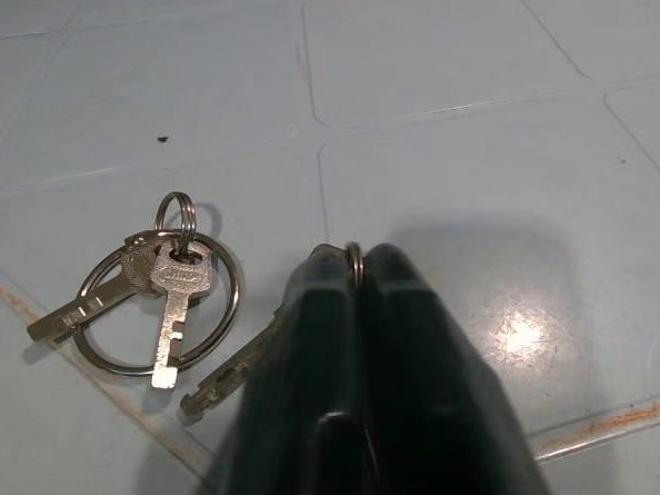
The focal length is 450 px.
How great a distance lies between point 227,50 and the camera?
0.183 m

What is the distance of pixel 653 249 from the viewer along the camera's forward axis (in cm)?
11.6

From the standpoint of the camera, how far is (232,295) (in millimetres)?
111

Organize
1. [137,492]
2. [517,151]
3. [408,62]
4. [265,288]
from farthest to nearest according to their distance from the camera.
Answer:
1. [408,62]
2. [517,151]
3. [265,288]
4. [137,492]

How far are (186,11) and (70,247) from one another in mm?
139

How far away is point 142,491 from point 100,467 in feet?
0.036

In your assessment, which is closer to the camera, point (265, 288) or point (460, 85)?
point (265, 288)

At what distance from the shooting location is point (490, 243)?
0.391ft

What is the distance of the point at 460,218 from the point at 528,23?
0.124 metres

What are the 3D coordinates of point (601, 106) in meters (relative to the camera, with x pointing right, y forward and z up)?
(0.095, 0.156, 0.050)

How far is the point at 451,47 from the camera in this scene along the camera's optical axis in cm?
18.2

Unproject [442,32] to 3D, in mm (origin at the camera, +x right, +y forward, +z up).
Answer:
(48, 190, 92)

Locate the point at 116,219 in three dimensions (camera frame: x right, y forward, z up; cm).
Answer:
(-6.1, 12.6, 0.8)

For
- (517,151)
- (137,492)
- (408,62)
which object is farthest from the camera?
(408,62)

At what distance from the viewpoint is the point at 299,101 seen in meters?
0.160

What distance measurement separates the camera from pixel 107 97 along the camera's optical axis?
0.539 feet

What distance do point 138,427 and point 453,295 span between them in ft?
0.255

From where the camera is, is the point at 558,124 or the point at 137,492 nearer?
the point at 137,492

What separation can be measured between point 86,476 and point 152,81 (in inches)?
5.41

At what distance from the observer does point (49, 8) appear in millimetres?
208

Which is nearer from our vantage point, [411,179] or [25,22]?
[411,179]

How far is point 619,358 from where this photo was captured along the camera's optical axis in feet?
0.325

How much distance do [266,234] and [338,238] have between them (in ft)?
0.065
